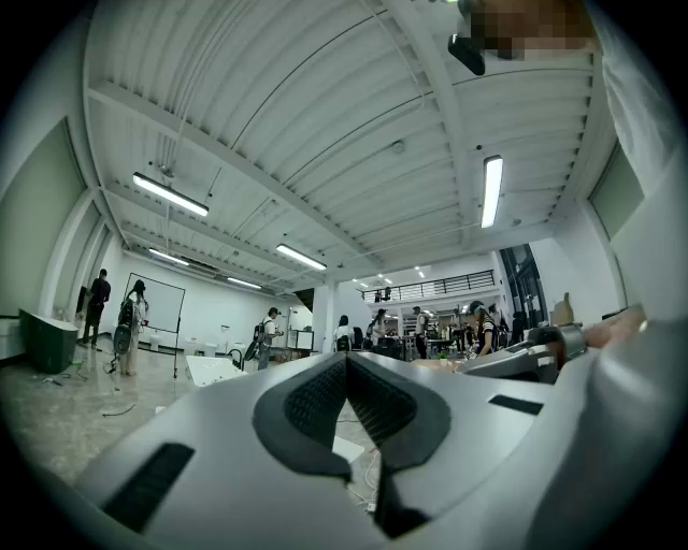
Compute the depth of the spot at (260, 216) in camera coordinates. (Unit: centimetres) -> 261.8 cm.
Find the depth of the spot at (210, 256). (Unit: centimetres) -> That's 414.0 cm.
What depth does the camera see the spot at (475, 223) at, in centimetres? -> Roughly 225.3 cm.
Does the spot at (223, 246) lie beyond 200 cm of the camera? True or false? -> True
